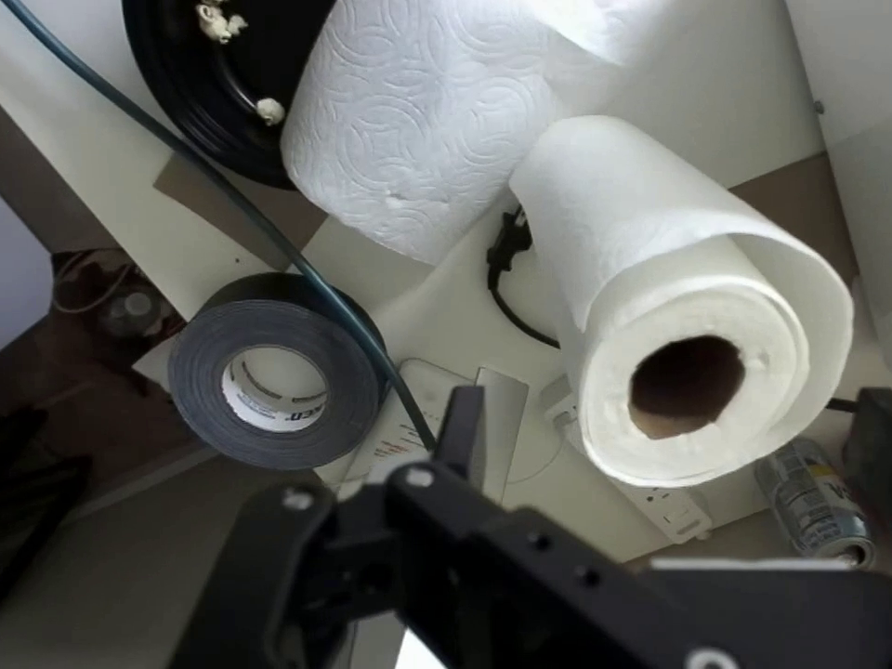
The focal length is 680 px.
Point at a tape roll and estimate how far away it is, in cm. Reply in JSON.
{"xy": [278, 382], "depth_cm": 54.9}
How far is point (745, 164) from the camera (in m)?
0.47
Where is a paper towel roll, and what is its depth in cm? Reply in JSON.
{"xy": [703, 321], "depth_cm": 23.4}
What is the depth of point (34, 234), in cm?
110.6
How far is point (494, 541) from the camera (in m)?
0.09
